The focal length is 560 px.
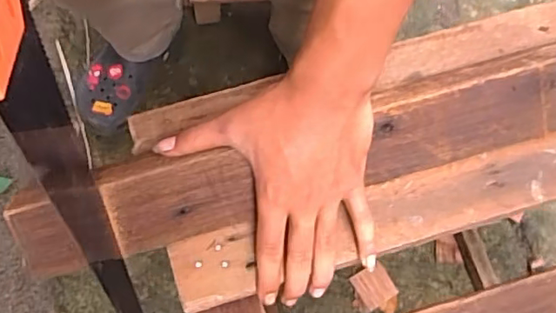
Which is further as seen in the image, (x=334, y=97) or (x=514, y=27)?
(x=514, y=27)

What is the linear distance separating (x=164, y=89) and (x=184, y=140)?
1.828 feet

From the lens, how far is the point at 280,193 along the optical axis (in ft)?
1.23

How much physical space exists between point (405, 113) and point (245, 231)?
15.0 cm

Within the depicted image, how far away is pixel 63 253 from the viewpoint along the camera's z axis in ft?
1.31

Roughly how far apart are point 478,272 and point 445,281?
55mm

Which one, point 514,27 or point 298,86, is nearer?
point 298,86

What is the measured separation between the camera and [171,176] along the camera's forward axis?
1.302 ft

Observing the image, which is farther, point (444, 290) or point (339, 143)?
point (444, 290)

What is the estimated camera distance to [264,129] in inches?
14.81

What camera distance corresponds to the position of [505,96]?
42.2cm

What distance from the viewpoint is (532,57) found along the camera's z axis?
42.7 cm

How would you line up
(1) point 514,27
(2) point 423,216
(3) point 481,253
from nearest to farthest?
(2) point 423,216 < (1) point 514,27 < (3) point 481,253

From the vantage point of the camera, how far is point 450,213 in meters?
0.43

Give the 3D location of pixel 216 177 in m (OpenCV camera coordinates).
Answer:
(-0.045, 0.015, 0.404)

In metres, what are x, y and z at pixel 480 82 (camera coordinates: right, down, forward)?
(0.150, -0.055, 0.413)

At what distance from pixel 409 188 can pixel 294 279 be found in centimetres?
11.6

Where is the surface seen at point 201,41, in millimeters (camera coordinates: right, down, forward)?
(-130, -197, 955)

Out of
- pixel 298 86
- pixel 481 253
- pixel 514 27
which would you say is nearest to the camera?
pixel 298 86

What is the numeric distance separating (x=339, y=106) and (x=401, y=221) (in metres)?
0.12

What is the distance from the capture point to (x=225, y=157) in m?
0.40

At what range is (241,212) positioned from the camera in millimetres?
415

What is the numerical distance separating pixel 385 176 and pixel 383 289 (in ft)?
1.51
